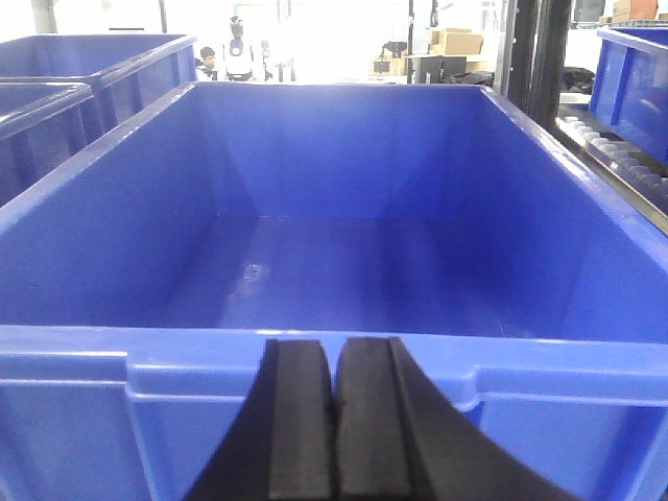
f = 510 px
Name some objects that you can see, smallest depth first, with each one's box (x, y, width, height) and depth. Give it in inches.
blue plastic bin: [0, 82, 668, 419], 17.5 in
blue plastic bin: [0, 84, 100, 122], 20.6 in
blue plastic bin: [0, 33, 195, 106], 28.0 in
blue plastic bin: [590, 28, 78, 137], 36.0 in

